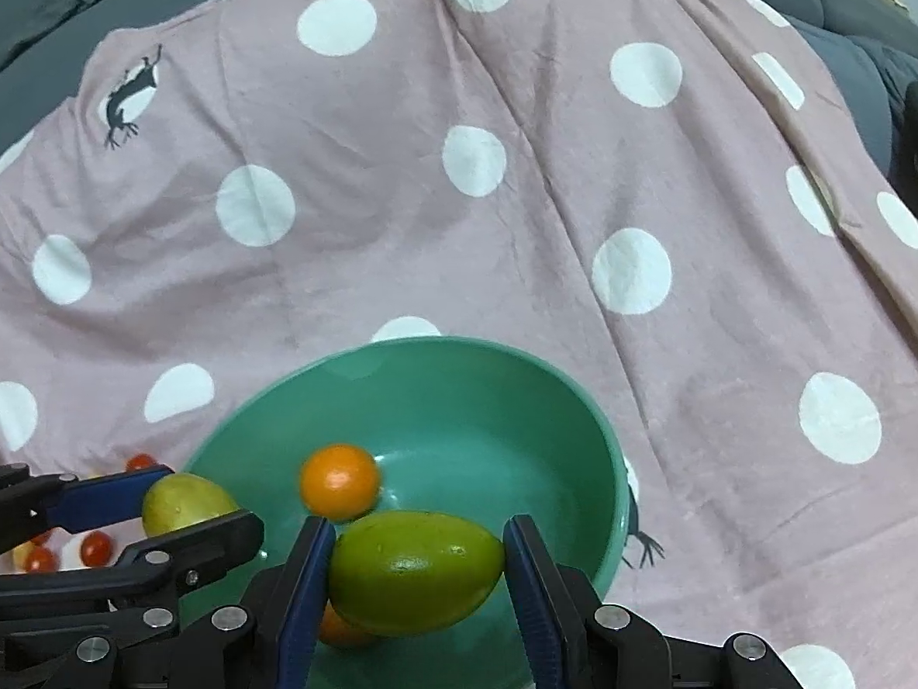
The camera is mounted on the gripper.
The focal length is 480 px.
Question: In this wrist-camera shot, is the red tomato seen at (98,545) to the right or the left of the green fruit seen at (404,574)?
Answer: left

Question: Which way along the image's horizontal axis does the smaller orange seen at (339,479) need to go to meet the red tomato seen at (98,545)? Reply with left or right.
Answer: left

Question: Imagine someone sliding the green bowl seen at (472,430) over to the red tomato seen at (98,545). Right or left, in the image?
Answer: left

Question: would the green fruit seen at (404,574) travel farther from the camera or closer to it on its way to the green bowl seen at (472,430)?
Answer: farther

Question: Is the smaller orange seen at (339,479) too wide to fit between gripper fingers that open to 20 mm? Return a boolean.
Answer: True

